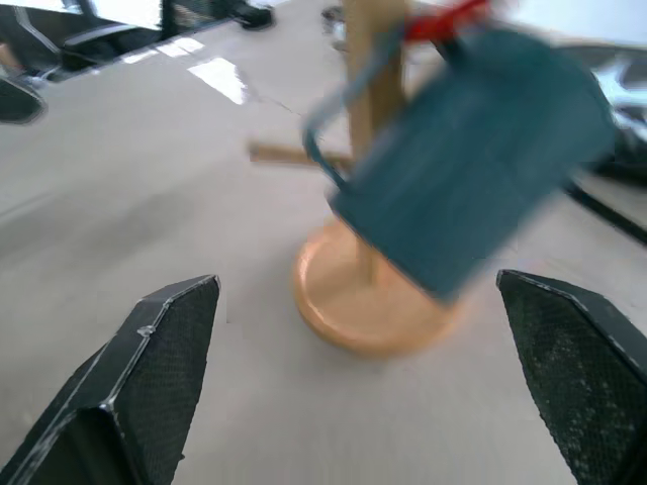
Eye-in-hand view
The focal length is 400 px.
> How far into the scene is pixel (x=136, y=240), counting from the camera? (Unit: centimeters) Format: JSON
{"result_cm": 33}
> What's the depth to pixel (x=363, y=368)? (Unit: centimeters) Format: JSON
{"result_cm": 24}
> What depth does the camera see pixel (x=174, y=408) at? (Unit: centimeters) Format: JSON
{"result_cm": 7}
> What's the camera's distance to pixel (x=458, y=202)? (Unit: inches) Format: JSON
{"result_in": 6}
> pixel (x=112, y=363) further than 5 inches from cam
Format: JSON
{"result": false}
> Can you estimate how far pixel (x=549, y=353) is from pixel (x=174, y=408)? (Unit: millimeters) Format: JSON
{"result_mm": 74}
